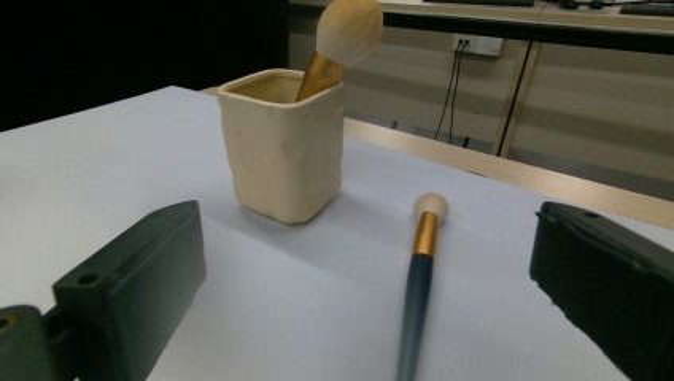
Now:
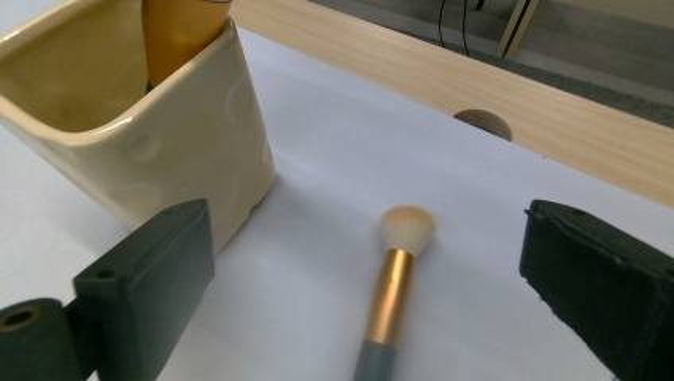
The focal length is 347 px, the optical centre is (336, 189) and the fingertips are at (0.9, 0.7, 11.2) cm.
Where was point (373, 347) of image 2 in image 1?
[420, 257]
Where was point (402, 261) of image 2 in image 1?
[432, 218]
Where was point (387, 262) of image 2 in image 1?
[421, 219]
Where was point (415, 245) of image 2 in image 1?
[439, 210]
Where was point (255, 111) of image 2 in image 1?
[342, 131]
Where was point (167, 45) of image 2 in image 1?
[315, 82]
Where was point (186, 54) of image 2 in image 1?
[323, 87]
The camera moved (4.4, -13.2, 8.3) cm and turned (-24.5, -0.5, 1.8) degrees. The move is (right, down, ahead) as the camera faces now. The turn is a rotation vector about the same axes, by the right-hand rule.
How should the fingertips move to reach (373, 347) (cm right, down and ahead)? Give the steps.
In image 1: (420, 257)
Lens distortion: small
Corrected for the turn = (420, 257) rotated by (24.5, 0.5, -1.8) degrees = (424, 103)
Shift in y = 103 - 347 = -244 px
Pixels from centre = 103 - 189 = -86 px
Depth = (focal length * move down - pixels from centre * move ahead) / shift = (347 * (-13.2) - (-86) * 8.3) / (-244) = (-4580.4 - (-713.8)) / (-244) = -3866.6 / (-244) = 15.8 cm
Right of the camera = (x - centre x) * depth / focal length = (373 - 336) * 15.8 / 347 = 1.7 cm
Down from the camera = (y - centre y) * depth / focal length = (347 - 189) * 15.8 / 347 = 7.2 cm
From the fingertips = (right, down, depth) - fingertips = (1.7, 7.2, 15.8) - (0.9, 0.7, 11.2) = (0.8, 6.5, 4.6) cm
Between the fingers? no
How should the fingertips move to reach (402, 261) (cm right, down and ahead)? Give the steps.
In image 1: (432, 218)
Lens distortion: small
Corrected for the turn = (432, 218) rotated by (24.5, 0.5, -1.8) degrees = (440, 61)
Shift in y = 61 - 261 = -200 px
Pixels from centre = 61 - 189 = -128 px
Depth = (focal length * move down - pixels from centre * move ahead) / shift = (347 * (-13.2) - (-128) * 8.3) / (-200) = (-4580.4 - (-1062.4)) / (-200) = -3518 / (-200) = 17.6 cm
Right of the camera = (x - centre x) * depth / focal length = (402 - 336) * 17.6 / 347 = 3.3 cm
Down from the camera = (y - centre y) * depth / focal length = (261 - 189) * 17.6 / 347 = 3.7 cm
From the fingertips = (right, down, depth) - fingertips = (3.3, 3.7, 17.6) - (0.9, 0.7, 11.2) = (2.4, 3.0, 6.4) cm
Between the fingers? no
